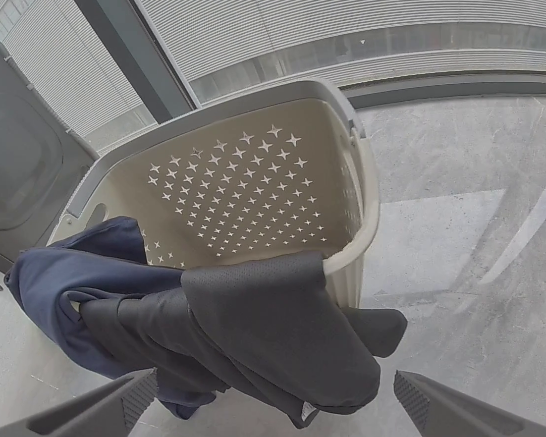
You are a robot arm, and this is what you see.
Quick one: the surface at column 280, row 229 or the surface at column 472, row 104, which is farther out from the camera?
the surface at column 472, row 104
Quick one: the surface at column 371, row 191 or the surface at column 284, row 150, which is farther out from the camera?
the surface at column 284, row 150
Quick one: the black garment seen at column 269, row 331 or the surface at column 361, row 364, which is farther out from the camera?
the surface at column 361, row 364
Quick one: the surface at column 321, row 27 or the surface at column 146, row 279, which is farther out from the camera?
the surface at column 321, row 27
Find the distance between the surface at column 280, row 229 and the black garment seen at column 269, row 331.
about 14.4 inches
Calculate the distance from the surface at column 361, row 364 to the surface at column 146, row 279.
about 10.9 inches
